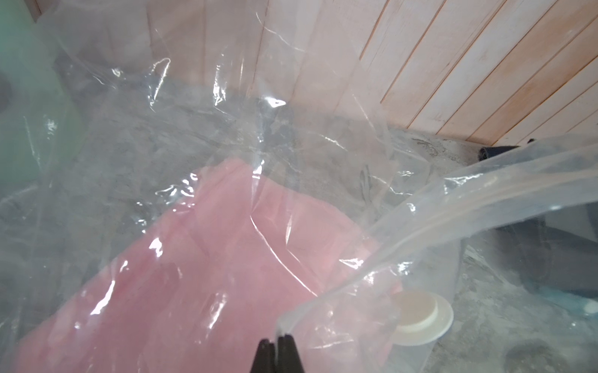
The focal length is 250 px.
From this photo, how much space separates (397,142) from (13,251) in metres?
0.45

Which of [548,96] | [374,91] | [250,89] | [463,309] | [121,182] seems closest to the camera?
[121,182]

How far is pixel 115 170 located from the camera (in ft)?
0.78

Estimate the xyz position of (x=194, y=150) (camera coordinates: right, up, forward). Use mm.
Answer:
(-120, 38, 280)

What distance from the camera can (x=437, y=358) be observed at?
0.784 ft

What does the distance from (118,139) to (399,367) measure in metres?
0.35

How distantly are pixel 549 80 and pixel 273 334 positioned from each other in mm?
533

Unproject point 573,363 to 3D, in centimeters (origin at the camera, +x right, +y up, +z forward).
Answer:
(29.3, -17.9, 28.6)

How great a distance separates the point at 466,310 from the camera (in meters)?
0.28

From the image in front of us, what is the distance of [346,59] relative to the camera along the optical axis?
36.4 centimetres

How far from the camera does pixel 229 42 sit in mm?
327

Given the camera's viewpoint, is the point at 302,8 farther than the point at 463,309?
Yes

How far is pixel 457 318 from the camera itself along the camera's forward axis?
0.882ft

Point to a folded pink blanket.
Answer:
(195, 286)

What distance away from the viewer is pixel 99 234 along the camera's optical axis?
0.20 m

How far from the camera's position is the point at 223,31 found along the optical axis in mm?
318

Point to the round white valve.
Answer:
(421, 317)

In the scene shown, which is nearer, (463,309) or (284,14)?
(463,309)

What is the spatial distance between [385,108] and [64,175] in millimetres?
429
